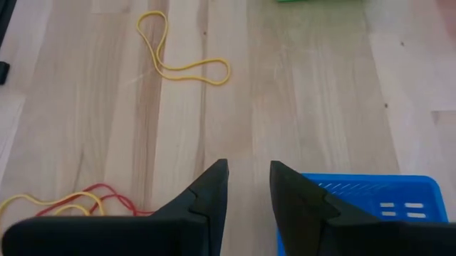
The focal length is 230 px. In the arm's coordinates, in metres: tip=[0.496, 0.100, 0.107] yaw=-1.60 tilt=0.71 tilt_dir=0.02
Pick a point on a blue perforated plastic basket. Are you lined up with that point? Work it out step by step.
Blue perforated plastic basket: at (363, 192)
Where the gripper would land if it went straight down: (245, 189)
Gap right in the picture ≈ 0.098 m
Gap up in the picture ≈ -0.004 m
Picture right, in the arm's axes = (cos(yaw), sin(yaw)) = (cos(-1.60), sin(-1.60)) = (-0.029, -1.000)
Picture up, in the arm's axes = (-sin(yaw), cos(yaw)) = (1.000, -0.029)
Move = gap right × picture right + gap up × picture up = 0.098 × (-0.029, -1.000) + (-0.004) × (1.000, -0.029) = (-0.007, -0.098) m
Goal = tip + move = (0.496, 0.100) + (-0.007, -0.098) = (0.489, 0.002) m
Length of the move = √((-0.007)² + (-0.098)²) = 0.098 m
Lined up (within 0.02 m)? 0.098 ≥ 0.02, so no
